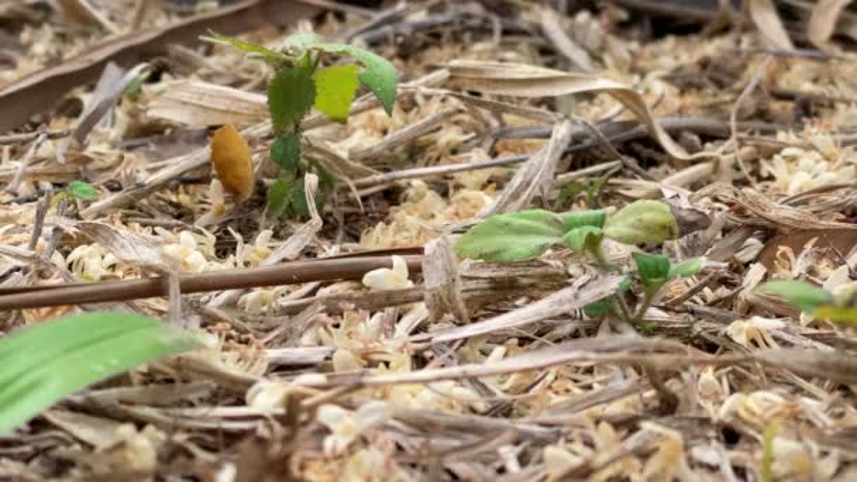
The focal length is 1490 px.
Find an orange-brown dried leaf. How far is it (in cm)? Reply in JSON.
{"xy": [233, 161], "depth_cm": 60.1}
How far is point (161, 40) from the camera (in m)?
0.840
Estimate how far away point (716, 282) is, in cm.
54.3
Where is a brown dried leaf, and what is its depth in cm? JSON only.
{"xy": [556, 86], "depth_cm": 67.9}
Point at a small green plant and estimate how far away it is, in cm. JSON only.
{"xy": [588, 240], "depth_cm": 48.7}
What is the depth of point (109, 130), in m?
0.736
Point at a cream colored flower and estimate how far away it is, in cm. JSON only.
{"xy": [350, 423], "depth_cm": 42.1}
